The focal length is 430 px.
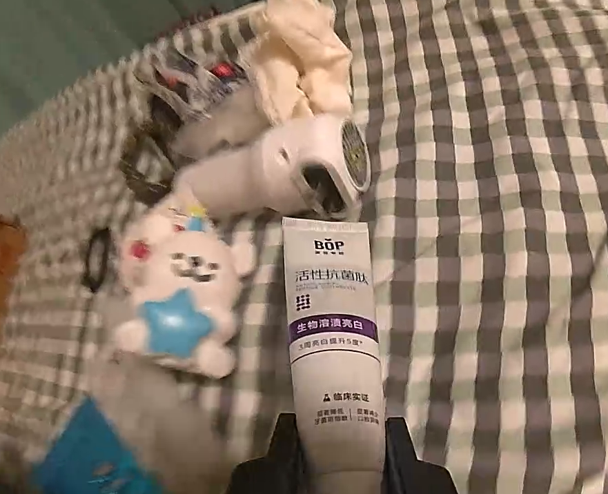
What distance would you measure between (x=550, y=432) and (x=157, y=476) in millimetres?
168

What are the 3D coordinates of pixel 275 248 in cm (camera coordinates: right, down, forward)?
(-1.3, 0.0, 19.7)

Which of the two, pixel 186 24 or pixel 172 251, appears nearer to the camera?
pixel 172 251

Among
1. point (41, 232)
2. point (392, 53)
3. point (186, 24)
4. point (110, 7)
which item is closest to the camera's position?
point (392, 53)

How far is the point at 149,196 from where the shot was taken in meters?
0.262

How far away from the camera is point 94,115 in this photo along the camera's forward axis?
35.2 centimetres

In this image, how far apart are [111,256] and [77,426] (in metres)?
0.108

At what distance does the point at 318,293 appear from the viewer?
0.120 meters

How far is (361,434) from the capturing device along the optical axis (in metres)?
0.098

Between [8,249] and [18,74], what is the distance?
2.812ft

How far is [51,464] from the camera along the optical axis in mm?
194

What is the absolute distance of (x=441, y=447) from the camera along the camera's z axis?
0.422 ft

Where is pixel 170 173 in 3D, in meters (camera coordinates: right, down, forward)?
(-0.086, -0.049, 0.261)

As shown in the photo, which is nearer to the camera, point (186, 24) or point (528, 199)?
point (528, 199)

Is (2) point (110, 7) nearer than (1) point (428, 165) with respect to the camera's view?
No

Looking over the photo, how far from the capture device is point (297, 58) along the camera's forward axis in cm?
21.4

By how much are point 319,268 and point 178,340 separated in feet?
0.214

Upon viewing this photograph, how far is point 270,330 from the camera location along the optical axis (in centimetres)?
17.7

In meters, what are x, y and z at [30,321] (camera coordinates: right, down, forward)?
(-0.213, 0.048, 0.274)

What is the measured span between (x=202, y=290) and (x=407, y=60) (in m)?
0.164

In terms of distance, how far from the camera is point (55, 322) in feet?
0.846

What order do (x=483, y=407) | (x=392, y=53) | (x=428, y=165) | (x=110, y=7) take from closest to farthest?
(x=483, y=407), (x=428, y=165), (x=392, y=53), (x=110, y=7)

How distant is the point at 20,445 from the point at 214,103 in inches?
9.89
